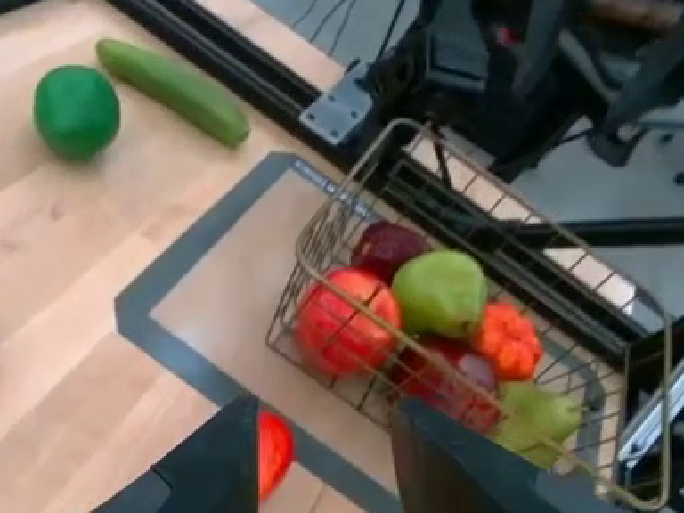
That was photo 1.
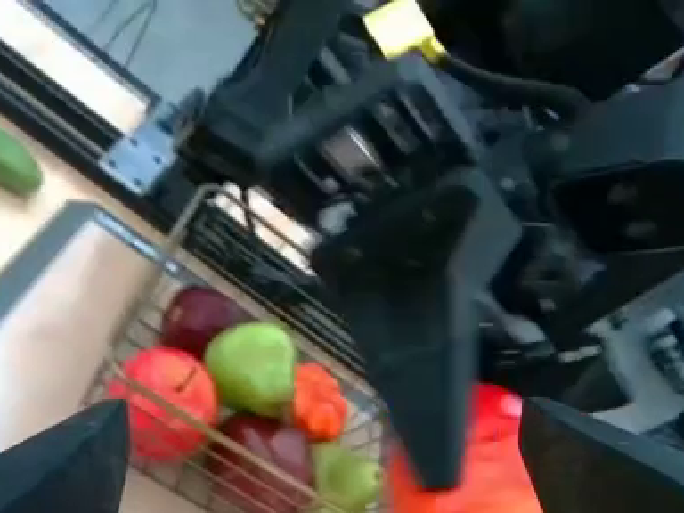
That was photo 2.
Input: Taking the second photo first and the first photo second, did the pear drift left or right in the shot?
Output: right
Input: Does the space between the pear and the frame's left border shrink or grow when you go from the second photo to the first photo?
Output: grow
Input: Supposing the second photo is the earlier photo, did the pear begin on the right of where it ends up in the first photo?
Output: no
